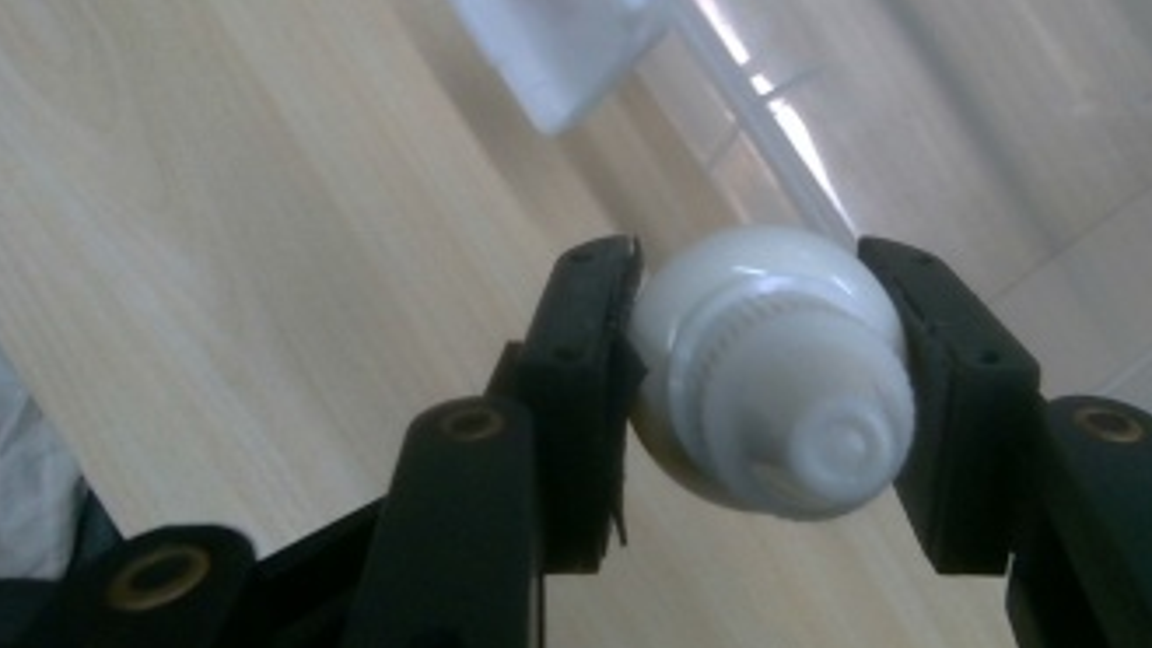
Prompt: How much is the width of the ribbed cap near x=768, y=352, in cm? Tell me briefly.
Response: A gripper closing on the ribbed cap near x=768, y=352 needs an opening of about 2 centimetres.

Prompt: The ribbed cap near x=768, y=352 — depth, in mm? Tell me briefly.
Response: The distance between the lens and the ribbed cap near x=768, y=352 is 74 millimetres.

